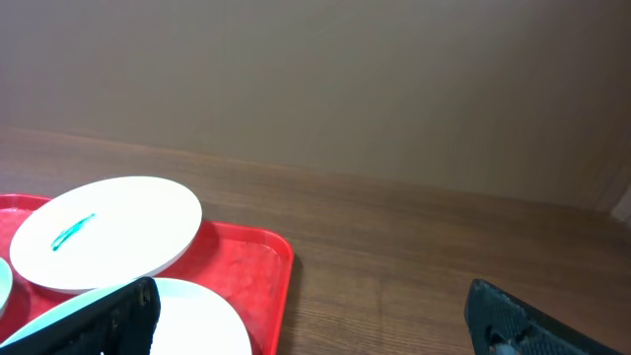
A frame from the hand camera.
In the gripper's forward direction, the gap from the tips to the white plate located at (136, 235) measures 0.24m.
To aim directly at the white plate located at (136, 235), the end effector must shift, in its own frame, down.
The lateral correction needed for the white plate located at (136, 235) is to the left.
